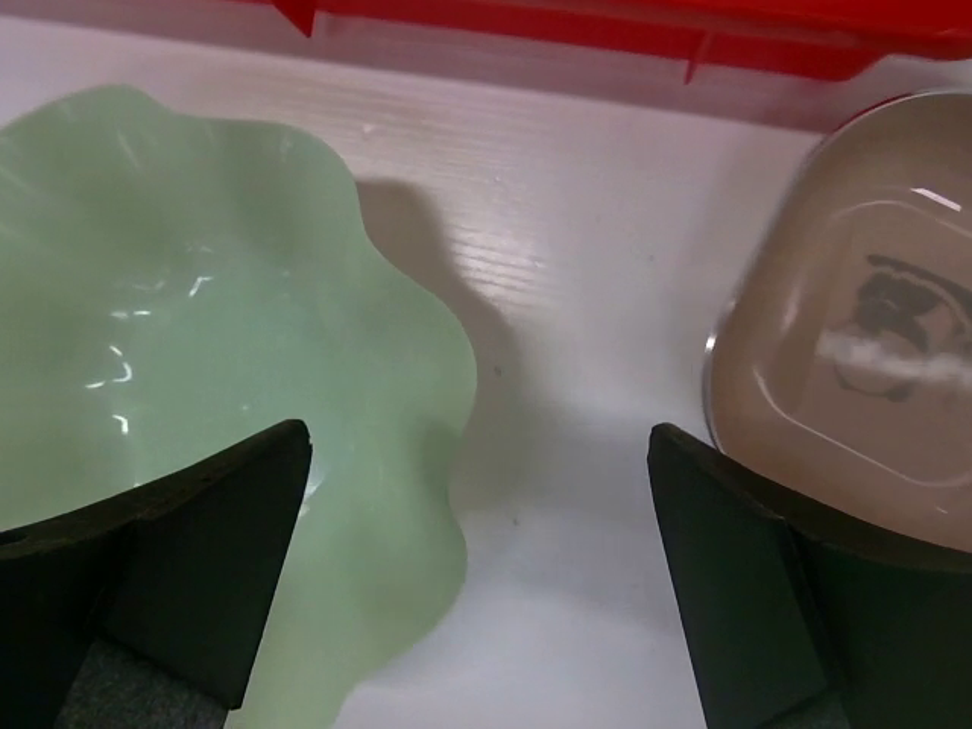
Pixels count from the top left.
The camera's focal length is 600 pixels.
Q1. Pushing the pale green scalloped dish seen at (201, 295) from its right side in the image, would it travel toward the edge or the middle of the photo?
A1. The edge.

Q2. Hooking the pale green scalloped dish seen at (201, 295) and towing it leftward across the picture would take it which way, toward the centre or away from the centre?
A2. Away from the centre.

